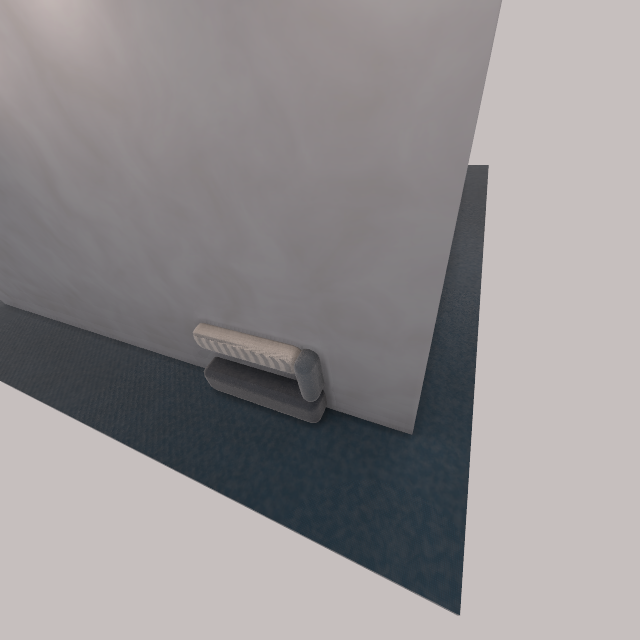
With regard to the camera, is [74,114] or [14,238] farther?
[14,238]

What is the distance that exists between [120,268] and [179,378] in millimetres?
1002

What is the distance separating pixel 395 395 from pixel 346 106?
1.365 m

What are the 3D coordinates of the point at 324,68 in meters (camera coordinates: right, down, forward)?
(0.012, -0.655, 0.758)

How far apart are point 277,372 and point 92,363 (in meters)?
1.953

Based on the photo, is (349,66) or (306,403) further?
(306,403)

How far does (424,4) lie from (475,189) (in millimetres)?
4563

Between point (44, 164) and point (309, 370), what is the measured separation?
1.724 metres

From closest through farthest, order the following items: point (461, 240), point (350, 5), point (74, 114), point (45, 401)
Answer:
point (350, 5)
point (74, 114)
point (45, 401)
point (461, 240)

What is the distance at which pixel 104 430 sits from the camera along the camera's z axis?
2.176 metres

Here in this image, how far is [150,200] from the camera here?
135.4cm

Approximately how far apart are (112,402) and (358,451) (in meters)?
1.998

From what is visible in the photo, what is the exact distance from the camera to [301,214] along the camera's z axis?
1.084 m

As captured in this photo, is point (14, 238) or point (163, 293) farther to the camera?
point (14, 238)

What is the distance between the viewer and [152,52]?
2.957 feet

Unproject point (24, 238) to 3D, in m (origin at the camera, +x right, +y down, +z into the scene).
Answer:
(-2.199, -0.606, 2.165)

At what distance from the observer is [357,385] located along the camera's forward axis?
5.670 ft

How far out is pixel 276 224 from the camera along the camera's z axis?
1161 millimetres

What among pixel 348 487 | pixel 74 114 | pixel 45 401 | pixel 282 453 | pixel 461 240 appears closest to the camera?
pixel 74 114

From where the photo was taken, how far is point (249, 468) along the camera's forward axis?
72.62 inches

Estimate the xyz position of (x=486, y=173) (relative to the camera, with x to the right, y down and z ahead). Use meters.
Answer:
(2.758, -2.427, 4.819)

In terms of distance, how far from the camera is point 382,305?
1.229 m

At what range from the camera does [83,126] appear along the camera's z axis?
47.68 inches
